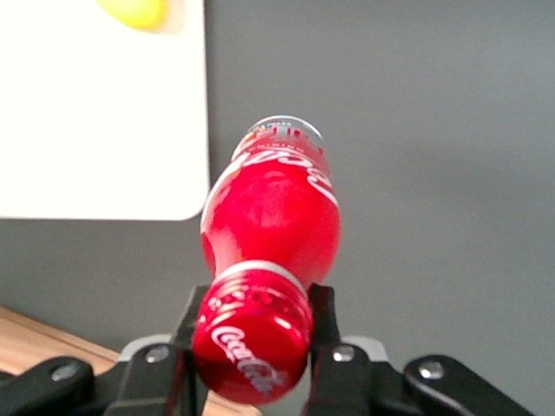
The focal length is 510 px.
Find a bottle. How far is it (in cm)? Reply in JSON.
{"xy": [272, 217], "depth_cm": 16.2}
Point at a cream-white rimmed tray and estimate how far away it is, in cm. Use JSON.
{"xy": [42, 109], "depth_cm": 50.3}
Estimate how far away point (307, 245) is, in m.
0.162
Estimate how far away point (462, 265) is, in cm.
52.6
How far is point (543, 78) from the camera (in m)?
0.489
